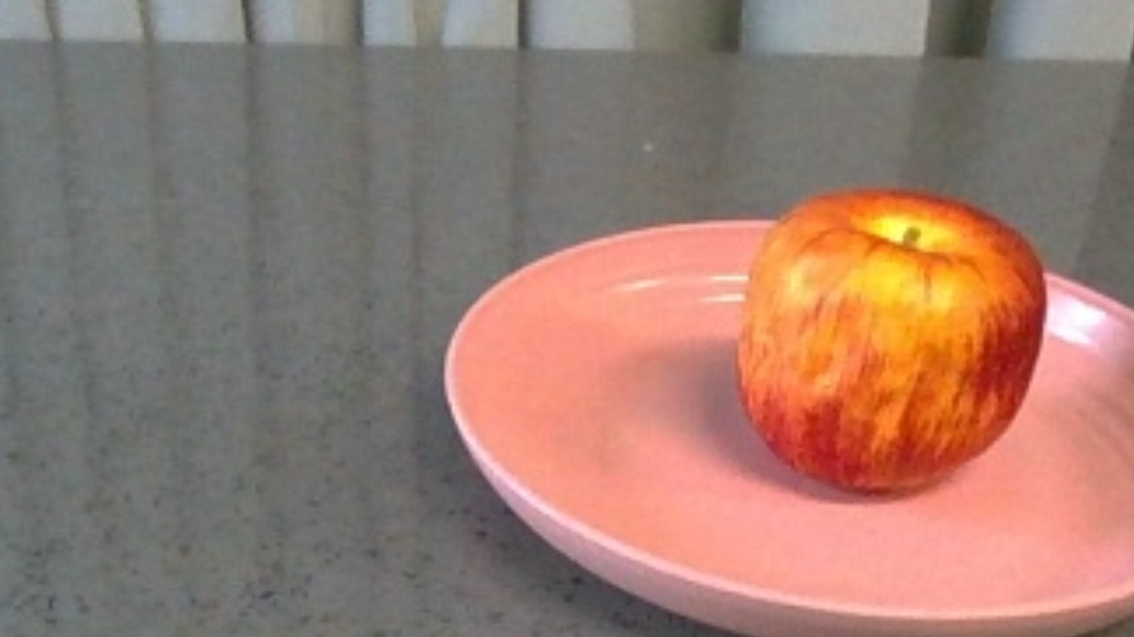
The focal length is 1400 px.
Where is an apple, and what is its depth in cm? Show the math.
Location: (897, 302)
Edges: (864, 492), (914, 195)
Size in pixels = sqrt((914 - 864)^2 + (492 - 195)^2) = 301 px
True size: about 7.0 cm
Distance = focal length * true size / size in pixels = 1400 * 7.0 / 301 = 32.6 cm
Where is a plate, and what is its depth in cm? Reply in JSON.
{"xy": [593, 369], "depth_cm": 38.4}
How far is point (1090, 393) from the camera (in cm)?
36.9
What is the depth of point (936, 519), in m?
0.330
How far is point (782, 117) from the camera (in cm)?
62.6
